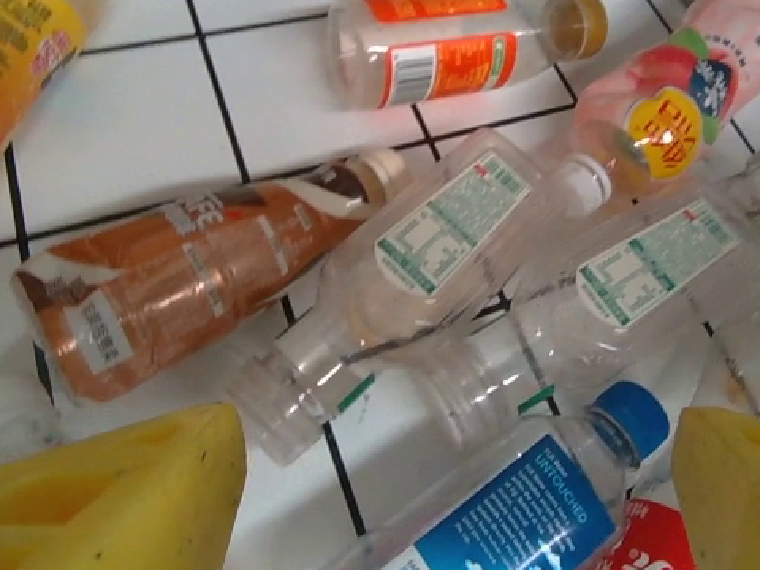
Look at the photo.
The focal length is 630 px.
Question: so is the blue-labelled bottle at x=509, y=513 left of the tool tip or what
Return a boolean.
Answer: False

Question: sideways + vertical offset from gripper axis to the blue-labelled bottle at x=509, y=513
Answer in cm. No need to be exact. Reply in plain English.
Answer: Aligning the claw with the blue-labelled bottle at x=509, y=513 in the gripper frame takes 2 cm right and 12 cm down.

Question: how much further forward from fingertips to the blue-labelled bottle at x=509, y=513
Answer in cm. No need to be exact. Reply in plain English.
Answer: Ignoring sideways offset, the blue-labelled bottle at x=509, y=513 is ahead of the fingertips along the gripper's pointing direction by 8 cm.

